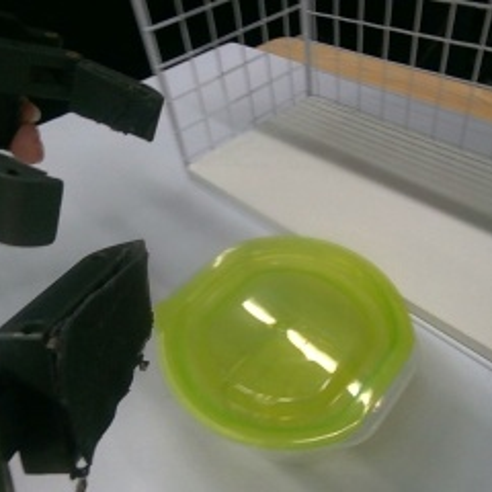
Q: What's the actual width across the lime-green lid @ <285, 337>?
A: 100mm
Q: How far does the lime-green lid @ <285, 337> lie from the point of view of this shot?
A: 197mm
